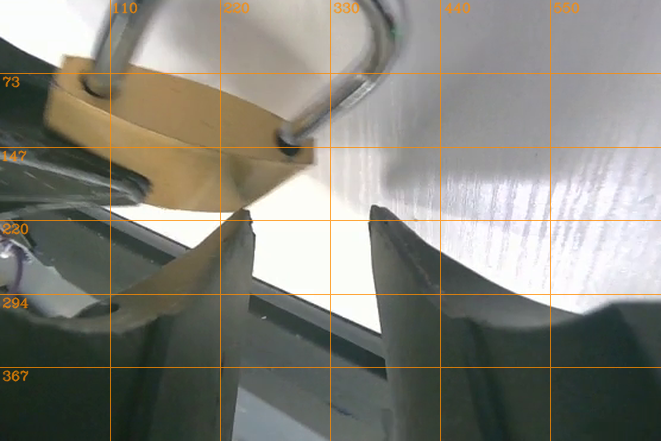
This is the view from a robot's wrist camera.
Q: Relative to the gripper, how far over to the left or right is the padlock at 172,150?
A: 1.3 inches left
